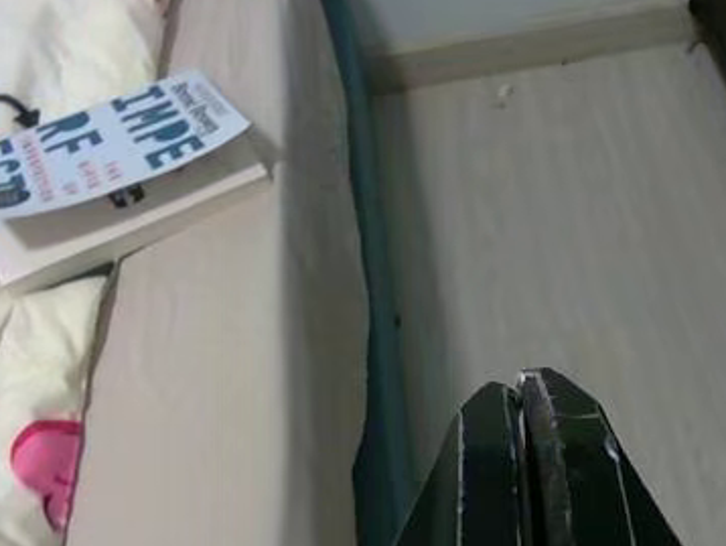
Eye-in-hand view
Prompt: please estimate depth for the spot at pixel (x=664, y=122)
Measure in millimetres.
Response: About 1121 millimetres.

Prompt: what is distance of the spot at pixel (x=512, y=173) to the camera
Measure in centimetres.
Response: 111.9 centimetres from the camera.

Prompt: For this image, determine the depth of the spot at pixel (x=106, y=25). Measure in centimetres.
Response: Roughly 75.7 centimetres.

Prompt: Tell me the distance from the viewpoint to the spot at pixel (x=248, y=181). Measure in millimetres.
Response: I'd estimate 648 millimetres.

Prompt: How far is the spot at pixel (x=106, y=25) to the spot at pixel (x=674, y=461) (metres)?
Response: I get 0.689 metres.

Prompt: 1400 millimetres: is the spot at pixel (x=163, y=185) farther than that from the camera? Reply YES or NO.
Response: NO

